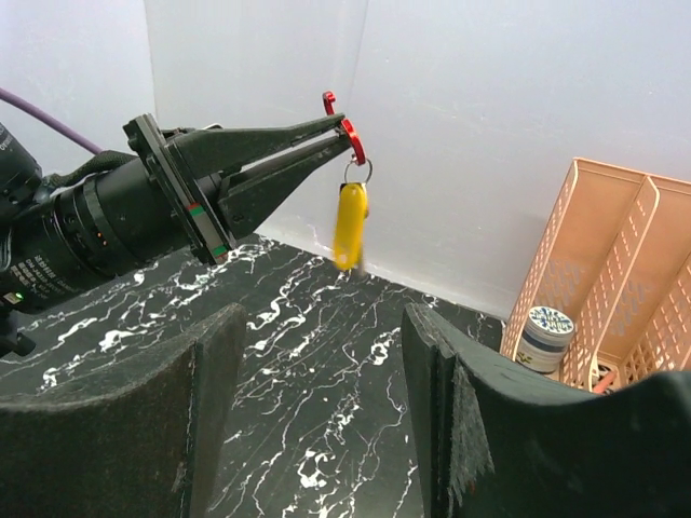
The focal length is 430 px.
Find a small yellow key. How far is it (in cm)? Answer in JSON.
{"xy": [353, 209], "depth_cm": 22.3}
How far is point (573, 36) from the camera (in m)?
0.526
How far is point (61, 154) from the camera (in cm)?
69.7
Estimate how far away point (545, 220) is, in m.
0.625
